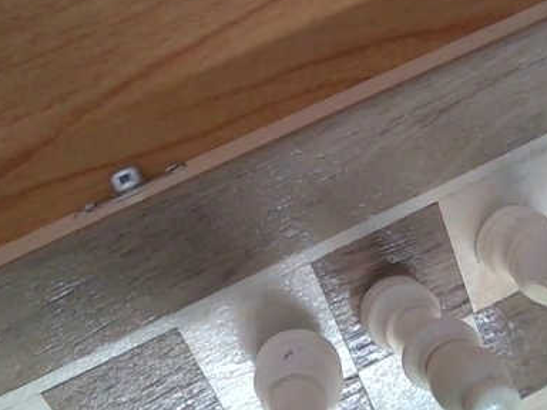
Input: Please tell me the depth of the small metal clasp at [126, 178] as seen from the camera.
Output: roughly 0.126 m
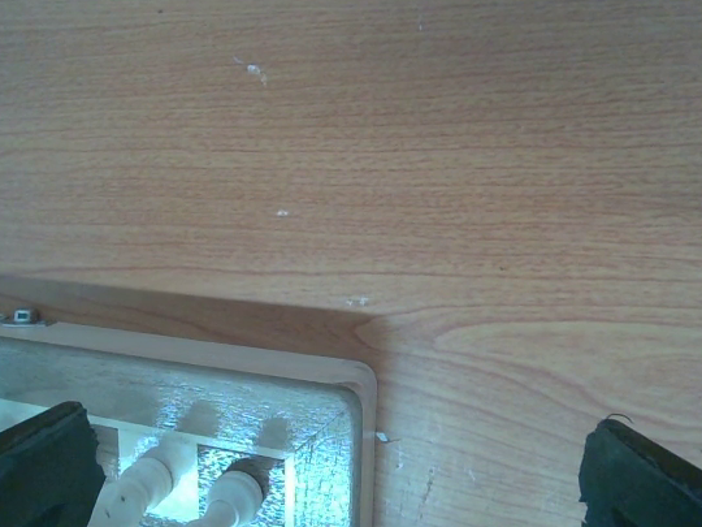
Input: Please tell me the depth of the table at [441, 145] as seen from the camera.
Output: roughly 0.154 m
